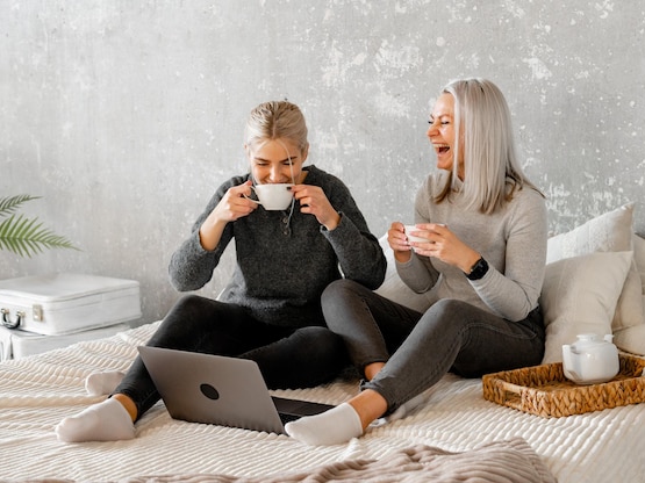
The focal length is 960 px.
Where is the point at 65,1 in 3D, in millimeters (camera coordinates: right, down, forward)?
(-1036, -968, 3876)

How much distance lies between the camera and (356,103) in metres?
3.15

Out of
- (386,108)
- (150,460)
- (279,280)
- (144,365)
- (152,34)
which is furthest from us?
(152,34)

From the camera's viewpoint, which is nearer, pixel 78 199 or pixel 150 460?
pixel 150 460

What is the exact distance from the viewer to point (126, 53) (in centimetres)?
372

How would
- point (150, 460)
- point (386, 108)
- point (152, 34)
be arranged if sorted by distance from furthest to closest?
point (152, 34) → point (386, 108) → point (150, 460)

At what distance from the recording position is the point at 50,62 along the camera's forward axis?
3957mm

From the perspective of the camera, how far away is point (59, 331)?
337 cm

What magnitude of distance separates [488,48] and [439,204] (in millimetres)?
638

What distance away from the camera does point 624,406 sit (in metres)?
1.90

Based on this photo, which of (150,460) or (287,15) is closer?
(150,460)

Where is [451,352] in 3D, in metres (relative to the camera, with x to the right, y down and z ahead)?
(0.27, 0.24, 2.03)

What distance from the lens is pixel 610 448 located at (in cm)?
166

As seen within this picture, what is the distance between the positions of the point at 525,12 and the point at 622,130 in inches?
17.5

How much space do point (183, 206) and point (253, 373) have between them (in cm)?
192

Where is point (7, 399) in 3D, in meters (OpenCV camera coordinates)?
(-0.68, 0.34, 2.06)

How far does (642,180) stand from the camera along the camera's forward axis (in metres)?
2.63

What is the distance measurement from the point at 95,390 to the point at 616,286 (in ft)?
4.22

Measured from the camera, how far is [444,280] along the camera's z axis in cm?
242

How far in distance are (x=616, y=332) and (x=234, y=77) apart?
168cm

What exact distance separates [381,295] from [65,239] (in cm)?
194

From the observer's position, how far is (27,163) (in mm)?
4112

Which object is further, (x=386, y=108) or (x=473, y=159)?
(x=386, y=108)
